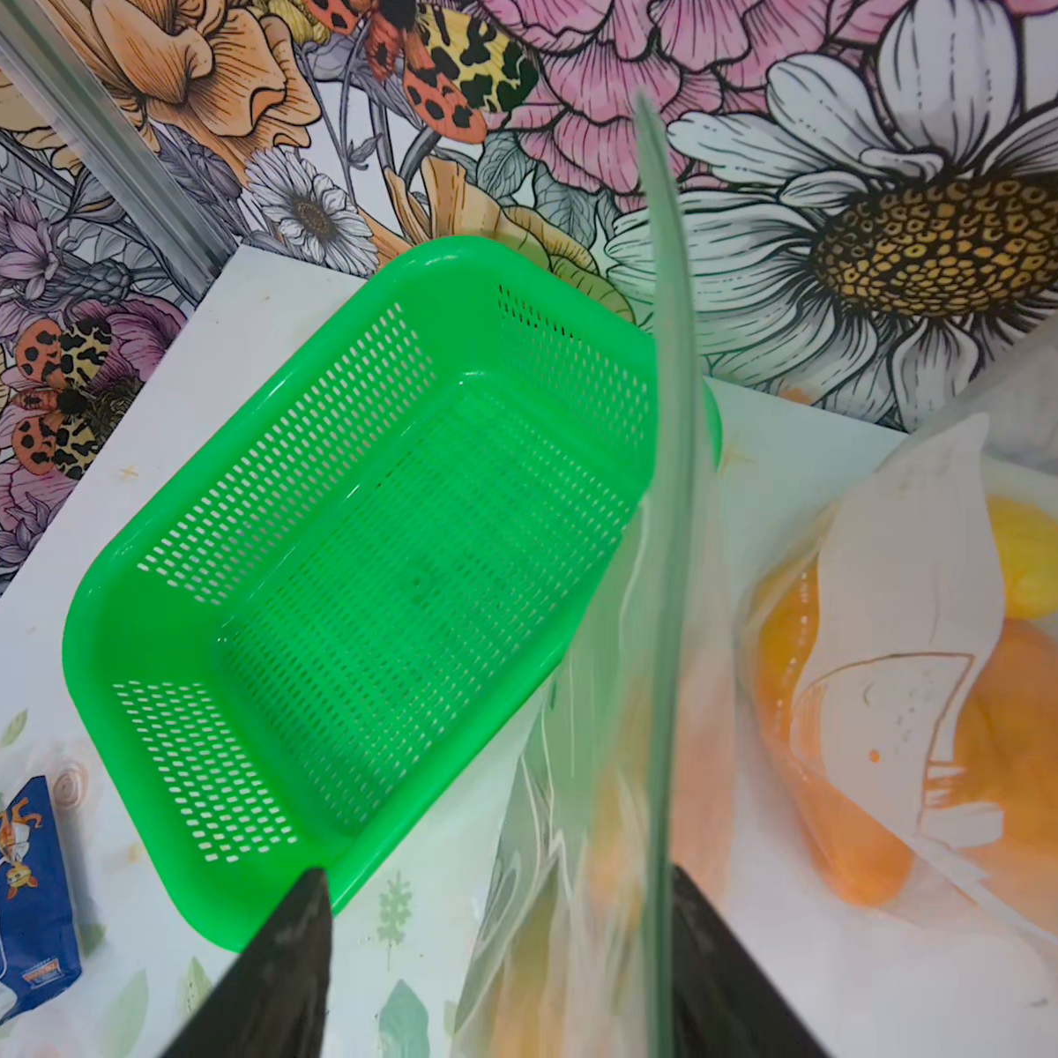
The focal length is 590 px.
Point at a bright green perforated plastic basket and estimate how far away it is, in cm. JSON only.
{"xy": [338, 597], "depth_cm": 42.7}
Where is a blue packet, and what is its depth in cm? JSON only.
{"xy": [8, 909], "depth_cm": 38.3}
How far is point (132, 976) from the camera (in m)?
0.38
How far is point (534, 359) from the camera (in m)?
0.41
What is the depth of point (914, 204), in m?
0.27
